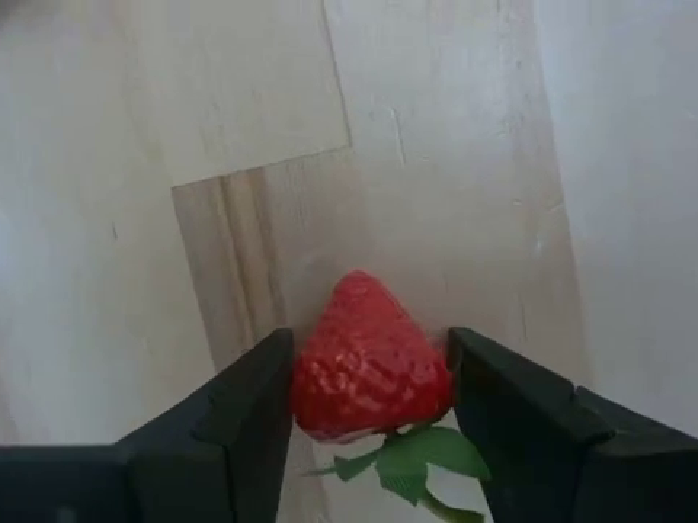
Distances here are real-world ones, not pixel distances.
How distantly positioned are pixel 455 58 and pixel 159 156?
0.07 metres

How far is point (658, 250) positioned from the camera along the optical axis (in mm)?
117

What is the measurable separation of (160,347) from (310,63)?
79 millimetres

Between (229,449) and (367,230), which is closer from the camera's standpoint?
(229,449)

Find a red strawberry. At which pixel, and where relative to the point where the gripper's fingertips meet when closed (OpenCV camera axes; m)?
(368, 358), offset (-0.002, -0.001, -0.020)

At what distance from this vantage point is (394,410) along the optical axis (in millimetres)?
88

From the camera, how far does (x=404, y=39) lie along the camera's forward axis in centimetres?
10.9

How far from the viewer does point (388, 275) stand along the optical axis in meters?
0.12

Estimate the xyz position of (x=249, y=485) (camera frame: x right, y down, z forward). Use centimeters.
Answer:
(-1.5, 3.3, 6.7)

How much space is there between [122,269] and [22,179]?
0.104ft

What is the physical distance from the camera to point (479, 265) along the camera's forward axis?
118mm

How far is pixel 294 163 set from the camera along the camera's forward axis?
11.4 cm

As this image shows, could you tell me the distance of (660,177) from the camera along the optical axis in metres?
0.12

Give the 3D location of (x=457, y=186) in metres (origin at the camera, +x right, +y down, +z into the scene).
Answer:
(0.026, -0.018, 0.115)

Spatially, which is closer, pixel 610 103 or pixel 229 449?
pixel 229 449

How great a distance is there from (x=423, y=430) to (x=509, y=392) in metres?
0.02

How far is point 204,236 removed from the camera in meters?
0.11
